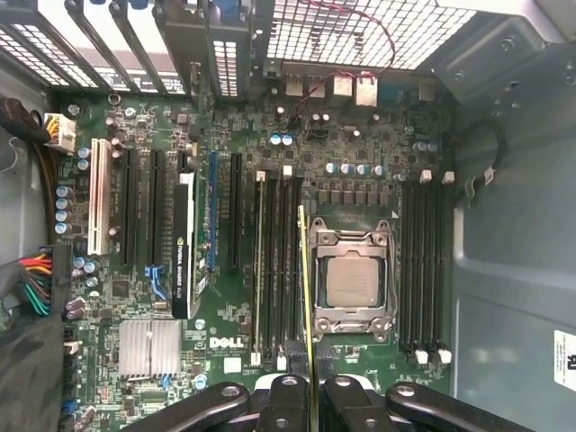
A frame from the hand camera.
Question: how about point (323, 124), is it farther than 0.55 metres from the camera
(yes/no)
Answer: No.

Question: Can you tell how far the graphics card at pixel (182, 244) is from the camera? Reply in plain English.
Answer: In this image, the depth of the graphics card at pixel (182, 244) is roughly 0.214 metres.

Question: What is the distance between the camera and point (376, 49)? Reply in plain English.
Answer: The camera sees point (376, 49) at a depth of 0.237 metres.

Question: Give an estimate of the distance between point (28, 372) and the graphics card at pixel (182, 244). Reply in plain English.
Answer: Point (28, 372) and the graphics card at pixel (182, 244) are 0.116 metres apart.

Question: Point (64, 148) or point (38, 376), which one's closer? Reply in plain English.
Answer: Between point (38, 376) and point (64, 148), the one more in the foreground is point (38, 376).

Question: Tell me how far into the scene point (28, 372) sits, measured from the camera. Reply in plain English.
Answer: From the lens, point (28, 372) is about 0.207 metres away.

